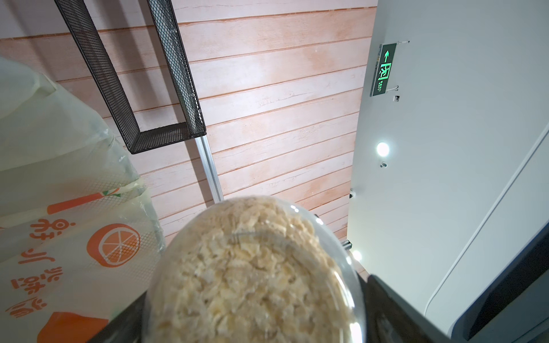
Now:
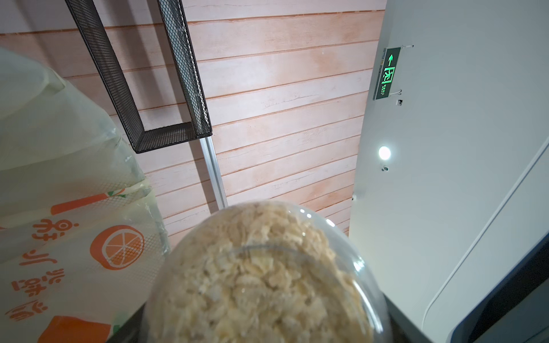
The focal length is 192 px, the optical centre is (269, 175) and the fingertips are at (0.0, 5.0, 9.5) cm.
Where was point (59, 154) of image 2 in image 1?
[54, 154]
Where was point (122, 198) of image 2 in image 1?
[117, 197]
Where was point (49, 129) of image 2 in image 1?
[42, 131]
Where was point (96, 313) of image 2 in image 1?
[94, 308]
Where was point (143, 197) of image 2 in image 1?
[138, 196]
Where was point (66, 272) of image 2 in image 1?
[64, 270]
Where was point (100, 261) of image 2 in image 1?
[97, 259]
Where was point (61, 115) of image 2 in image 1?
[53, 117]
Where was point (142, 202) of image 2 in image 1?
[137, 201]
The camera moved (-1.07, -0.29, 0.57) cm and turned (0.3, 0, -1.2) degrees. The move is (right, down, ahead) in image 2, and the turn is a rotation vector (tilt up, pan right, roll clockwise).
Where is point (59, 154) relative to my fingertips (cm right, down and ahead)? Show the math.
Match in image 1: (54, 154)
Lens distortion: small
Corrected for the turn = (54, 154) rotated by (-0.3, 0, 1.2) degrees = (55, 151)
Disparity in x = 55 − 59 = -4 px, too small to triangulate
Depth ≈ 15.4 cm
Right of the camera = (x − centre x) × depth ÷ focal length = (59 − 269) × 15.4 ÷ 192 = -16.8 cm
Down from the camera = (y − centre y) × depth ÷ focal length = (154 − 175) × 15.4 ÷ 192 = -1.7 cm
From the fingertips = (right, down, depth) − fingertips = (-16.8, -1.7, 15.4) − (0.0, 5.0, 9.5) = (-16.8, -6.7, 5.9) cm
Between the fingers? no
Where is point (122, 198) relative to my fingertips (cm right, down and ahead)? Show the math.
Match in image 1: (117, 197)
Lens distortion: small
Corrected for the turn = (117, 197) rotated by (-0.3, 0, 1.2) degrees = (116, 195)
Disparity in x = 116 − 122 = -6 px, too small to triangulate
Depth ≈ 21.3 cm
Right of the camera ≈ -16.3 cm
Down from the camera ≈ 2.4 cm
From the fingertips = (right, down, depth) − fingertips = (-16.3, 2.4, 21.3) − (0.0, 5.0, 9.5) = (-16.3, -2.6, 11.8) cm
Between the fingers? no
